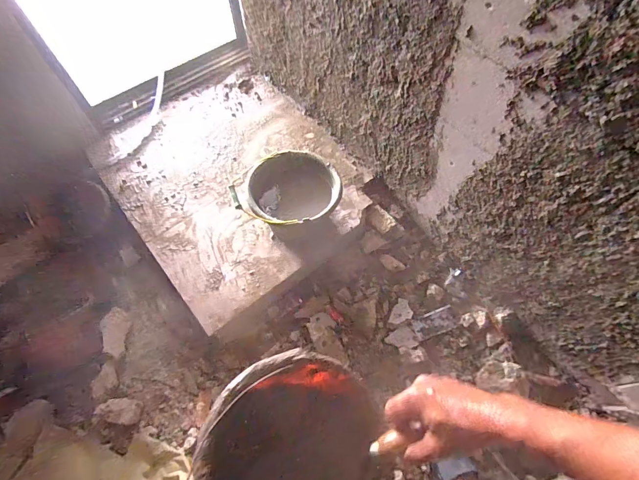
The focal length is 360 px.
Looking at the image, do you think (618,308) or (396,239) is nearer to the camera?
(618,308)

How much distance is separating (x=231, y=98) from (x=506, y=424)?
156.0 cm

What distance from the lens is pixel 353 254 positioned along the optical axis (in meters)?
1.269

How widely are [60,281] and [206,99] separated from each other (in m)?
0.917

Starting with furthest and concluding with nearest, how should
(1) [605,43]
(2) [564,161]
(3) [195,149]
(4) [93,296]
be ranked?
1. (3) [195,149]
2. (4) [93,296]
3. (2) [564,161]
4. (1) [605,43]

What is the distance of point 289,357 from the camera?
1.508ft

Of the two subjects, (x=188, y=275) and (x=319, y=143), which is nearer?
(x=188, y=275)

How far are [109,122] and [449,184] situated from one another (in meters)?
1.337

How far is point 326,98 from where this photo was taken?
1.362 metres

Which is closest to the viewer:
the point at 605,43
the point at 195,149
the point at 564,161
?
the point at 605,43

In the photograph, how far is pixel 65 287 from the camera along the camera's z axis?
1136 mm

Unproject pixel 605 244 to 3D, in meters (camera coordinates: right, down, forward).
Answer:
(0.619, 0.009, 0.779)

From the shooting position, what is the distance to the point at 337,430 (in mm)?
825

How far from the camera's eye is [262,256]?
3.900ft

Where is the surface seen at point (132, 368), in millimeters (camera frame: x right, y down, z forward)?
(-609, 417, 1174)

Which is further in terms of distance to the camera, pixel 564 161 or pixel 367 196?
pixel 367 196

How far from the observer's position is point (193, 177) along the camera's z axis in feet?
4.459

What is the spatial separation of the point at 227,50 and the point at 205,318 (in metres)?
1.300

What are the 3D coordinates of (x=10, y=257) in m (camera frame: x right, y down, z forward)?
(-0.896, 0.052, 1.044)

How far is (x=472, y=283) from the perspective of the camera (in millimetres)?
1254

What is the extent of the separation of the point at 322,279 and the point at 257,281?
232 millimetres

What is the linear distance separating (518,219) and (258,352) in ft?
2.816

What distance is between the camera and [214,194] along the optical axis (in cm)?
131.4
